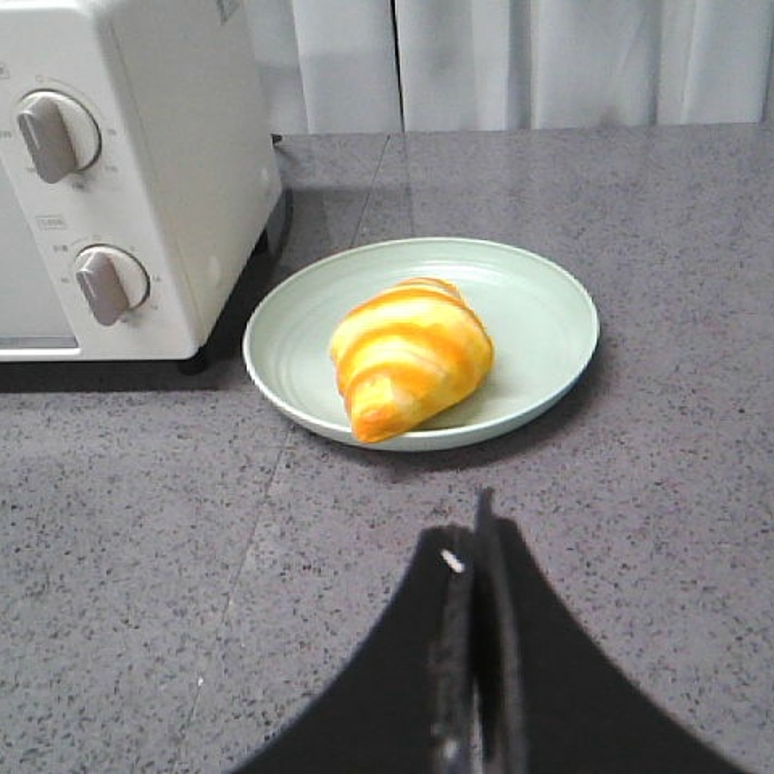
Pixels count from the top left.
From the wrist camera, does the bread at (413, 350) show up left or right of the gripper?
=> Left.
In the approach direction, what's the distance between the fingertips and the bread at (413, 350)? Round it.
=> 10 inches.
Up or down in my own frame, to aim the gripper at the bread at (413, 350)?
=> Down.
